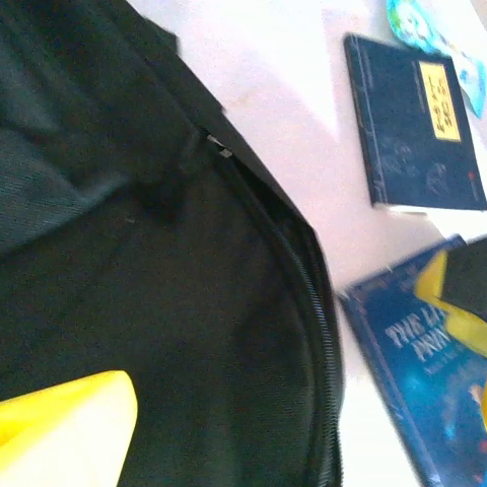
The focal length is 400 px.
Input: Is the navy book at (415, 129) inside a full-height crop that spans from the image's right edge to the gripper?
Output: Yes.
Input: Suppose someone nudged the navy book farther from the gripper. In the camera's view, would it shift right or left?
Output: Right.
